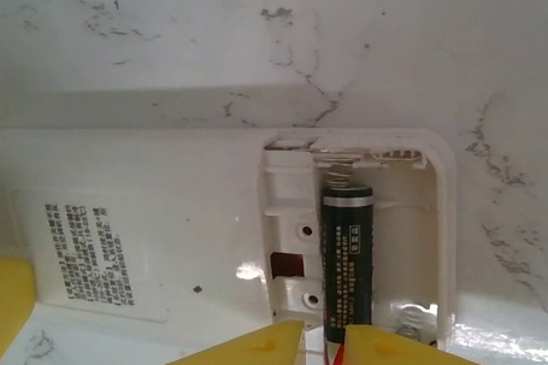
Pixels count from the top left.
end-effector offset to the battery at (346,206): 0.4 cm to the right, then 2.6 cm up, then 1.0 cm forward
